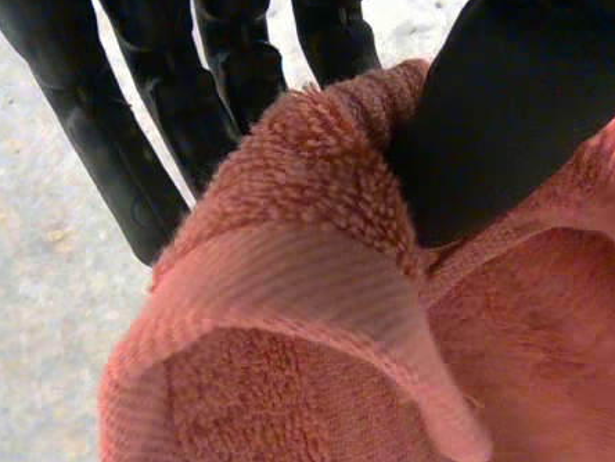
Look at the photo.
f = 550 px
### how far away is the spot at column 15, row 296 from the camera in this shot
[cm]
About 66.7 cm

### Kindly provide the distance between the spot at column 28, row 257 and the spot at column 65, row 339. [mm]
About 112 mm

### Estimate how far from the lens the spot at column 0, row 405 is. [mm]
About 655 mm

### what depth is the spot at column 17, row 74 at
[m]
About 0.680 m

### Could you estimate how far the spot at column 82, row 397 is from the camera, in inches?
About 26.8 in

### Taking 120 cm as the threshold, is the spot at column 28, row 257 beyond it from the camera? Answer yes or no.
No

